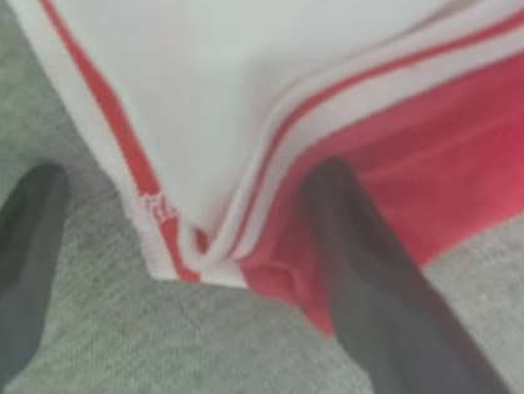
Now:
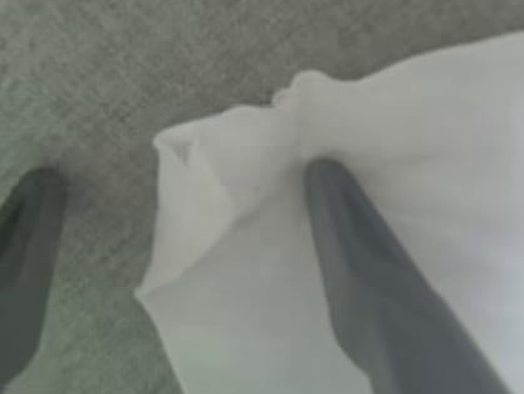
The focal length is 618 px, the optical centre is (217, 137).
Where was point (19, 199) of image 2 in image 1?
on the gripper
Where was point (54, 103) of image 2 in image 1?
moved
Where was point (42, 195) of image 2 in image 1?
on the gripper
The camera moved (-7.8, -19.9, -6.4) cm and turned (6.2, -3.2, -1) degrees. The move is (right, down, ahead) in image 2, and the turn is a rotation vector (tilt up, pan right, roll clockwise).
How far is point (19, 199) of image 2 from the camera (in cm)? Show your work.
In image 1: it moves with the camera, so can't triangulate
Depth by eye ~ 8.8 cm
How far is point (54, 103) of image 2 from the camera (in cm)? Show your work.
In image 1: it moved, so can't triangulate
Depth by eye ~ 9.1 cm
